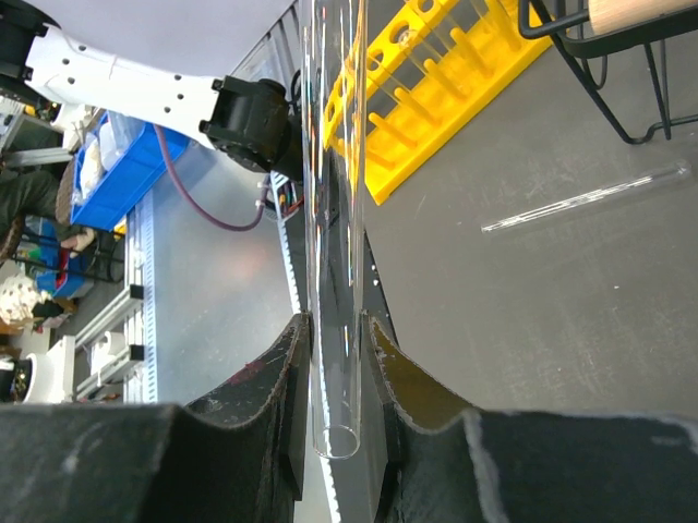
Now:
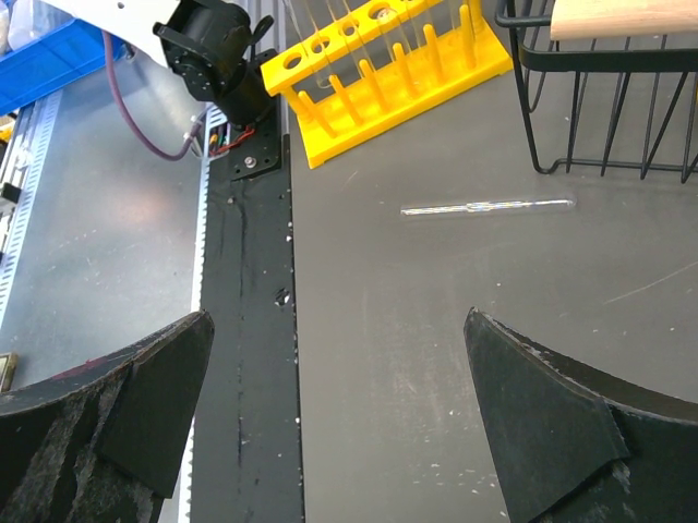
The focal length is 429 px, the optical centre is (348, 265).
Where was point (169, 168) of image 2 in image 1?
[252, 237]
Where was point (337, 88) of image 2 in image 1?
[378, 123]
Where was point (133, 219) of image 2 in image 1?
[234, 293]
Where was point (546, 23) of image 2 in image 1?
[586, 18]
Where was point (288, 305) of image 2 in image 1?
hidden
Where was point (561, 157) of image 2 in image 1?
[655, 122]
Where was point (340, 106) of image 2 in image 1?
[388, 137]
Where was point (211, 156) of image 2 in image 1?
[284, 217]
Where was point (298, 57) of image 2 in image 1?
[332, 107]
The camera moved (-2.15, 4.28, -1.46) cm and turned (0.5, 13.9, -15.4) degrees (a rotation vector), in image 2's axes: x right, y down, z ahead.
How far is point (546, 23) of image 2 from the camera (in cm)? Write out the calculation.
In image 1: (586, 18)
Lens distortion: small
Without the rotation = (586, 18) rotated by (-0.5, -13.9, 15.4) degrees = (512, 100)
Shift in y = 100 - 23 = 77 px
Pixels from centre = 100 - 265 = -165 px
Depth = (focal length * move down - pixels from centre * move ahead) / shift = (429 * 4.28 - (-165) * (-1.46)) / 77 = (1836.12 - 240.9) / 77 = 1595.22 / 77 = 20.7 cm
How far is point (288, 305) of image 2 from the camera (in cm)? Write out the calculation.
In image 1: hidden, so can't triangulate
Depth by eye ≈ 42.8 cm
